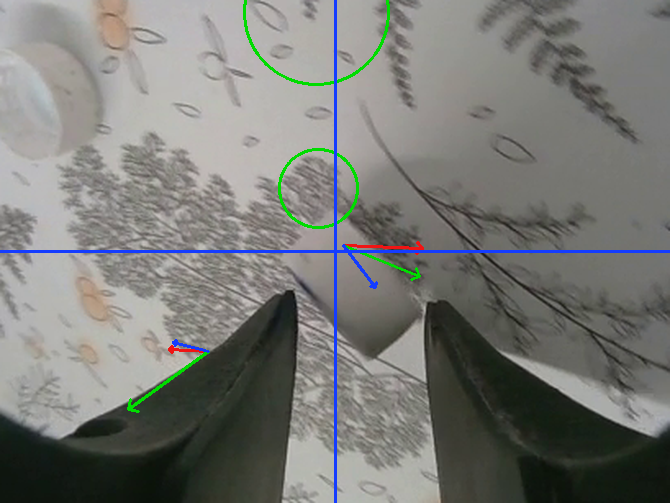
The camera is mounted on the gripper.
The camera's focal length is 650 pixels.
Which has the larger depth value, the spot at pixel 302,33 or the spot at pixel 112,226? The spot at pixel 112,226.
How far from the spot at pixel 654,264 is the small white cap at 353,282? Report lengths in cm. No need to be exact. 6 centimeters.
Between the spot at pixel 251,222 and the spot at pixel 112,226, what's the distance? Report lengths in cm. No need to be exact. 5 centimeters.
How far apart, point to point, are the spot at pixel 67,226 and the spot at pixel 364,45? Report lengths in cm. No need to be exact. 12 centimeters.
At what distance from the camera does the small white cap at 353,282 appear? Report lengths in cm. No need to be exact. 14 centimeters.
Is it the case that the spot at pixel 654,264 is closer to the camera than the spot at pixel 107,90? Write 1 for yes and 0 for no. 1
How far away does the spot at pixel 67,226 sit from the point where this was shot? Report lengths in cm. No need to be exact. 21 centimeters.
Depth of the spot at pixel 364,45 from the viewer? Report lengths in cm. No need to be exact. 13 centimeters.
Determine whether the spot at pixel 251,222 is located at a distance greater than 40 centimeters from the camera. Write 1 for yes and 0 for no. 0
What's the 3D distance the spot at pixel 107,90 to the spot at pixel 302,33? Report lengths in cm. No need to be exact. 7 centimeters.
